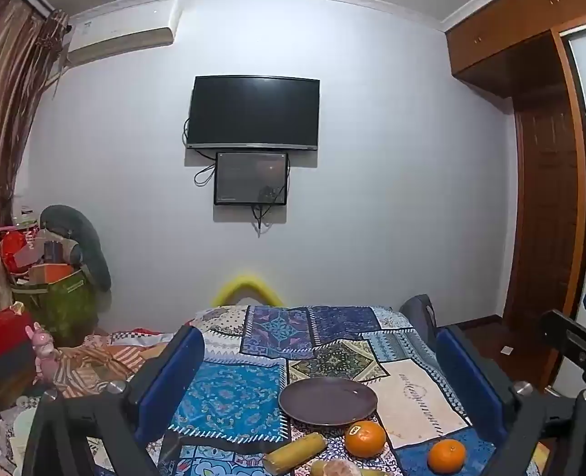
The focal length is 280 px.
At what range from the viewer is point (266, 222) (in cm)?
156.1

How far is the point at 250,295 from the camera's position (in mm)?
1571

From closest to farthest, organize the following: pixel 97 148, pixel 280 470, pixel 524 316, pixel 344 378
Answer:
pixel 280 470
pixel 344 378
pixel 97 148
pixel 524 316

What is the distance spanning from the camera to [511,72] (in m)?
1.252

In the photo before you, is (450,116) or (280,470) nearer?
(280,470)

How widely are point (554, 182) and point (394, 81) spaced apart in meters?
1.394

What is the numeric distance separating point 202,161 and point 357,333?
121.3 cm

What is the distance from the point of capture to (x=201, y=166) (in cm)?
147.4

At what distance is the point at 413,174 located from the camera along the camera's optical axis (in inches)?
65.00

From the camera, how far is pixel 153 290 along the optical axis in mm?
1499

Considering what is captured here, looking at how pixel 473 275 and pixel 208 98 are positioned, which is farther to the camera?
pixel 473 275

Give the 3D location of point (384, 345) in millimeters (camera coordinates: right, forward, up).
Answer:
(253, 714, -303)

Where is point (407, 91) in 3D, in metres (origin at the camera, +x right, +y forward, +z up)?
(0.740, 1.582, 1.000)

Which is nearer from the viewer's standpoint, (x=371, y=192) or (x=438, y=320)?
(x=371, y=192)

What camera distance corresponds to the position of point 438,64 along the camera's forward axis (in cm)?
158.7

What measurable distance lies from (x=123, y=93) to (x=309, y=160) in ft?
4.174

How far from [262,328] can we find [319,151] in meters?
1.109

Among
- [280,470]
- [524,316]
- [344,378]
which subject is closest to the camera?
[280,470]

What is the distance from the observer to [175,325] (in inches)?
60.65

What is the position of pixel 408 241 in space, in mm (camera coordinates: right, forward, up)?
(742, 1698, -17)

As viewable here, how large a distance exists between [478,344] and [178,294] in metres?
2.098

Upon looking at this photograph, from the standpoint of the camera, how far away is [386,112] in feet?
5.187

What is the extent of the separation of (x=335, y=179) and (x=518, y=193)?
5.148 ft
